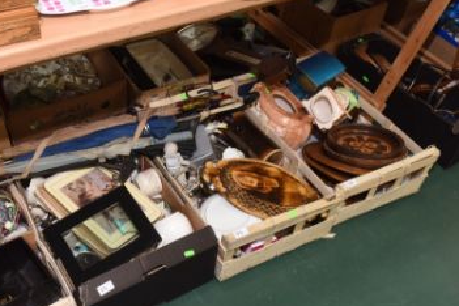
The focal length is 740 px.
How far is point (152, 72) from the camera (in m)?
1.807
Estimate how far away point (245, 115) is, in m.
1.823
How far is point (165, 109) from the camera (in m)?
1.715
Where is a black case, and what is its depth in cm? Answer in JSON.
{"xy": [144, 281], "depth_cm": 148.7}
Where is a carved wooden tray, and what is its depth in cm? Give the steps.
Location: (256, 186)
Edges: (202, 173), (318, 198)
Size in the image = √((318 - 202)² + (198 - 173)²) = 119 px
True size ≈ 27.3 cm
Distance from the camera = focal length · true size / size in the image = 740 · 27.3 / 119 = 169.8 cm
